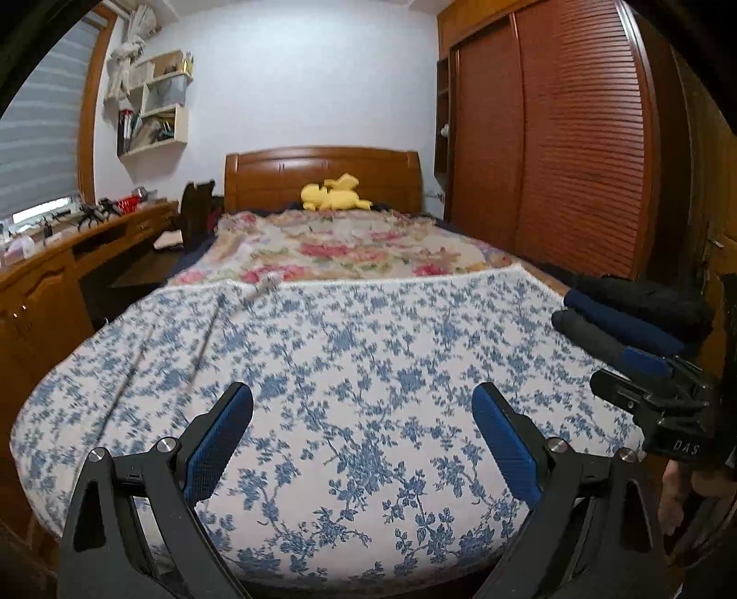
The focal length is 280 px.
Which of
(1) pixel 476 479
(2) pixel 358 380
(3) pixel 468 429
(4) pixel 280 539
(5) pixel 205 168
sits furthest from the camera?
(5) pixel 205 168

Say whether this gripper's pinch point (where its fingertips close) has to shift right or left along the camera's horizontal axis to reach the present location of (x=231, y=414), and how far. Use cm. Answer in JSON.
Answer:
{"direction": "left", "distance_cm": 4.8}

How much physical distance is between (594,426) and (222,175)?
216.2 centimetres

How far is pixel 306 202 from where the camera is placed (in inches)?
62.91

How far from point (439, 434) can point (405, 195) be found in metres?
1.814

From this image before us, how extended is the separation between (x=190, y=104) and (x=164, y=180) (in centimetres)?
58.6

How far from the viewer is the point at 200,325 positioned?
54.1 centimetres

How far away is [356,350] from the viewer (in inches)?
19.66

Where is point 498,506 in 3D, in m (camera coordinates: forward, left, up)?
(0.220, -0.139, -0.204)

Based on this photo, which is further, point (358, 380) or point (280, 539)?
point (358, 380)

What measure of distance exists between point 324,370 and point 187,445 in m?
0.381

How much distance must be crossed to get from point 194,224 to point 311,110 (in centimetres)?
113.3

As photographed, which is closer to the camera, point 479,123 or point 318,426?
point 318,426

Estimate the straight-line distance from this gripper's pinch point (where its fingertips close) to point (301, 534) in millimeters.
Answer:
192

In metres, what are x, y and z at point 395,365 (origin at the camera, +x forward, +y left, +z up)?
(0.459, -0.052, -0.091)

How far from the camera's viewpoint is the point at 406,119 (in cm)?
171.7

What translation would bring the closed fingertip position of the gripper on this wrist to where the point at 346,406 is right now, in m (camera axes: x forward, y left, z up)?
(0.240, 0.024, -0.095)

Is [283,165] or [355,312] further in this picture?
[283,165]

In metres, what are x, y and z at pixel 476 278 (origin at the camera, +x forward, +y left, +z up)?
(0.819, -0.341, 0.097)

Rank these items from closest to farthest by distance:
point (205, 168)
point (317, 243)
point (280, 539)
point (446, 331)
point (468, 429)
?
point (280, 539) → point (468, 429) → point (446, 331) → point (317, 243) → point (205, 168)

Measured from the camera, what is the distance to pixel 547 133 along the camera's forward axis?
0.799 m

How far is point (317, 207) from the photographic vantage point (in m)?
1.606

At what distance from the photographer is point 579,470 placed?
0.055 meters

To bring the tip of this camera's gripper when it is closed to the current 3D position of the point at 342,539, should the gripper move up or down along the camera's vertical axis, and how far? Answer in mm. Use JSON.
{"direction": "down", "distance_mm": 174}

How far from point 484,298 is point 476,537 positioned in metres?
0.597

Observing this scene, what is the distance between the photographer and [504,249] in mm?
1218

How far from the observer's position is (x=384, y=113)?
5.493 feet
